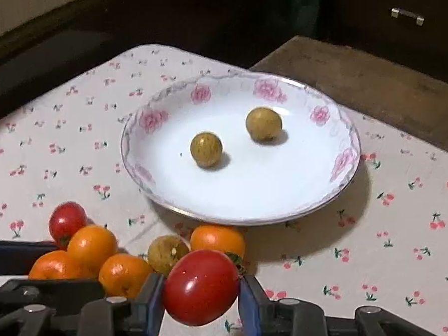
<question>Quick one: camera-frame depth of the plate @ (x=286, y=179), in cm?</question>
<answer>28.2 cm.</answer>
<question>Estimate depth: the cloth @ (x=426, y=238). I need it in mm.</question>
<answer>237 mm.</answer>
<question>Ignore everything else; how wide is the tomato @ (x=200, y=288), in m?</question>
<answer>0.031 m.</answer>
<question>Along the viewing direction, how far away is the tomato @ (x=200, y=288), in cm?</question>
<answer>13.4 cm.</answer>
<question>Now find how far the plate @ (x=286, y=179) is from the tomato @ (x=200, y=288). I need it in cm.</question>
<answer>16.8 cm.</answer>
